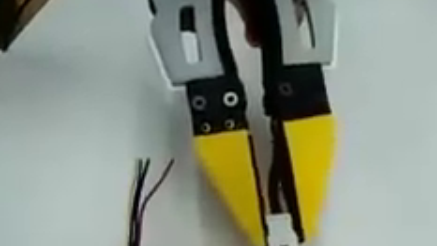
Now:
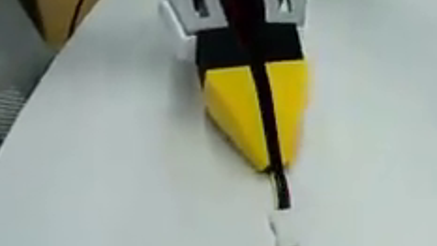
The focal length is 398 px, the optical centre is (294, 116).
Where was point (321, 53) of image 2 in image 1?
hidden
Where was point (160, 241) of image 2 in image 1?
out of view
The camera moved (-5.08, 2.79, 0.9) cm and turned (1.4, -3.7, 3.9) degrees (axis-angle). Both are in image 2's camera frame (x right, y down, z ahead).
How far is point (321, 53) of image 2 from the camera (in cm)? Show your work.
Match in image 1: hidden, so can't triangulate
Estimated depth ≈ 28.8 cm
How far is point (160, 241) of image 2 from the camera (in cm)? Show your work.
Match in image 1: out of view, so can't triangulate
Estimated depth ≈ 14.6 cm
